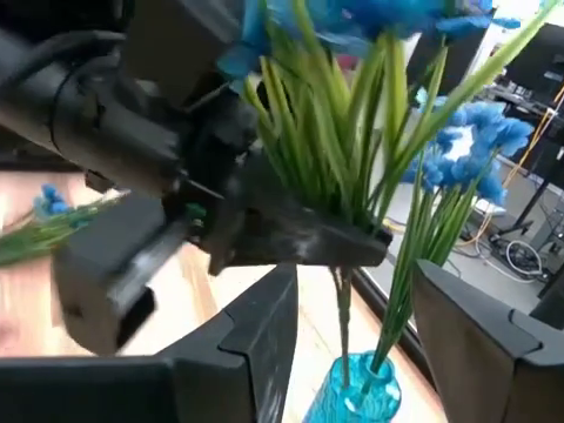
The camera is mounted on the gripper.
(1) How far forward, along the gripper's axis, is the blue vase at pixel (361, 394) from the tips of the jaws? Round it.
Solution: approximately 13 cm
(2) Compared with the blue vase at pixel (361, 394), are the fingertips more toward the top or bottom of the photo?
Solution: top
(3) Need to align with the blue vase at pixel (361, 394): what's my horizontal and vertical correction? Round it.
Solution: 2 cm right; 18 cm down
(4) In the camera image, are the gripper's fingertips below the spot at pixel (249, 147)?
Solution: yes
